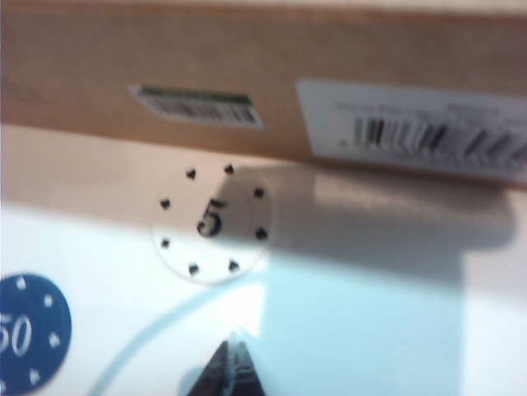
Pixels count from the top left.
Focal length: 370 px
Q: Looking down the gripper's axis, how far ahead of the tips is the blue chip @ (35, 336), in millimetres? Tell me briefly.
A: The approach depth from the fingertips to the blue chip @ (35, 336) is about 14 millimetres.
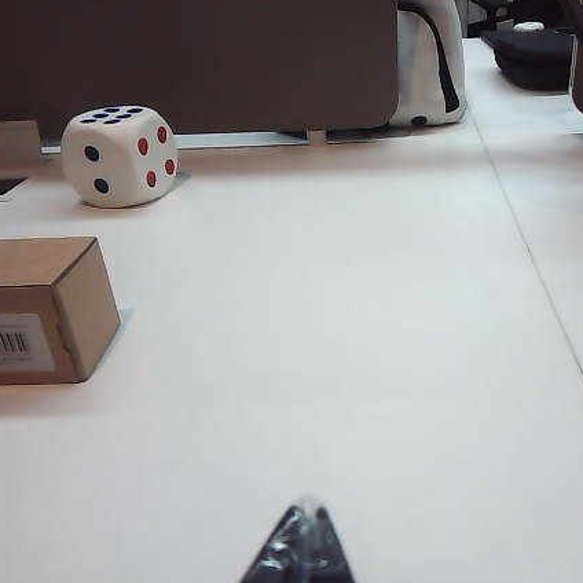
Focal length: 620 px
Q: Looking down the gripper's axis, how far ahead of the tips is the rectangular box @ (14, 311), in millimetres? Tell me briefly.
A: The approach depth from the fingertips to the rectangular box @ (14, 311) is about 222 millimetres.
